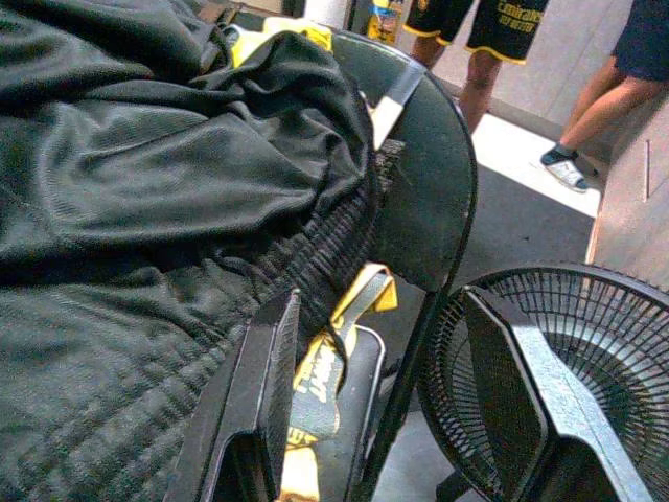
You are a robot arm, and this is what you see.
**From this vantage point, how far off is the chair at pixel (428, 210) (m)?**
0.364m

**Of the spot at pixel (165, 295) and the spot at pixel (308, 378), which lies nearer to the camera?**
the spot at pixel (165, 295)

**hey which is further back, the spot at pixel (190, 25) or the spot at pixel (440, 187)**
the spot at pixel (440, 187)

**what is distance between the spot at pixel (41, 430) and the chair at pixel (428, 210)
Give it in m.**
0.314m

**At what distance from the camera does the spot at pixel (197, 152) appear (m)?**
0.162m

**From this vantage point, how far off is the spot at pixel (450, 454) (m)?**
0.537m

